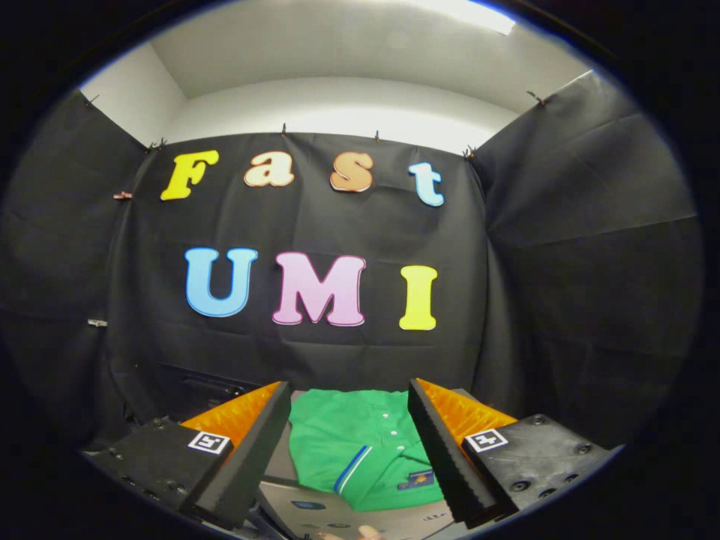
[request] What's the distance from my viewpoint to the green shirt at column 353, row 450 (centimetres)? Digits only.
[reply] 21.9
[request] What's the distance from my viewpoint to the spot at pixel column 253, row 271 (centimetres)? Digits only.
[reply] 87.4
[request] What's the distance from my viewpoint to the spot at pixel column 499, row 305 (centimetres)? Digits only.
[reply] 89.8
